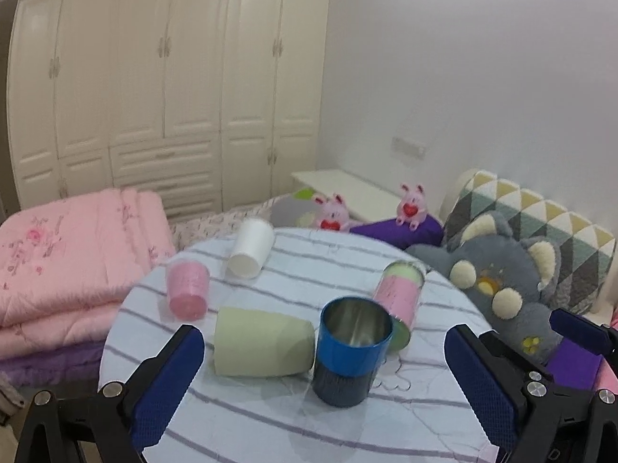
For the white cup at (x=256, y=238), the width is 5.8 centimeters.
